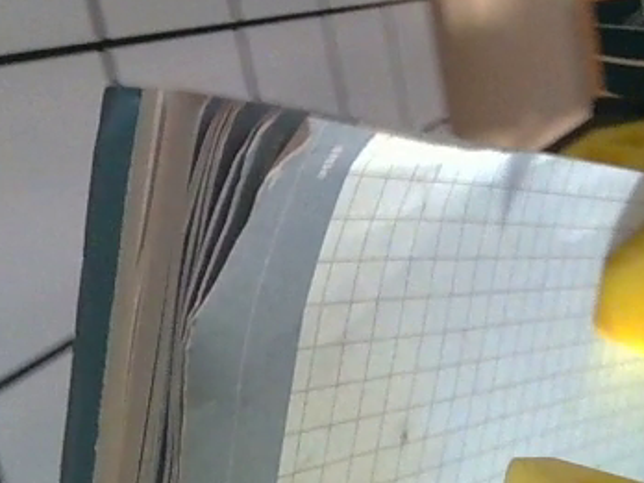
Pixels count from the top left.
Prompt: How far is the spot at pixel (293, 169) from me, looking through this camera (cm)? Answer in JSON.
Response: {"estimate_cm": 7.3}

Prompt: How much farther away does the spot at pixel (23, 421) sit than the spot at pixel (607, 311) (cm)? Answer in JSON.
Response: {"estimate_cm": 9.8}

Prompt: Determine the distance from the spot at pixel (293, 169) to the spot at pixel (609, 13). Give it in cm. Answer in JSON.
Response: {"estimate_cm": 64.3}

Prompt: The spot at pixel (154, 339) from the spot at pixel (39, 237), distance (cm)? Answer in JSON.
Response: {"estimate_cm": 18.8}

